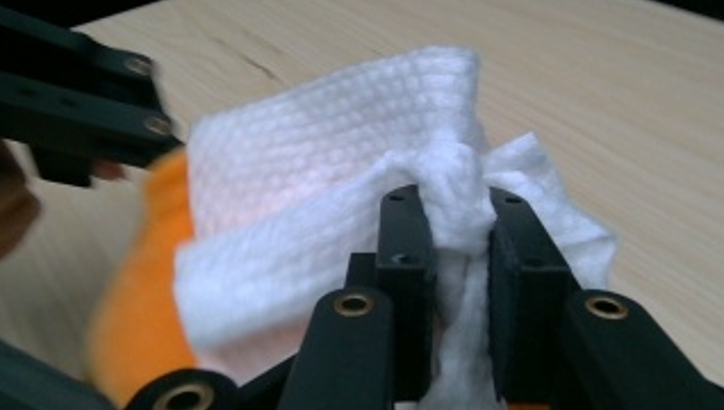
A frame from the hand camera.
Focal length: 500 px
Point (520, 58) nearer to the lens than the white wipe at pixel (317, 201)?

No.

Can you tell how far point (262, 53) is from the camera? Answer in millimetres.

407 mm.

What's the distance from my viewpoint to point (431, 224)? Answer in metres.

0.089 m.

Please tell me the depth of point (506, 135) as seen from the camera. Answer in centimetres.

31.1 cm.

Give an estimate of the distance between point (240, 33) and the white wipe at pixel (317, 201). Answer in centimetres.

37.4 cm.

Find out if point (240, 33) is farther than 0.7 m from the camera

No.

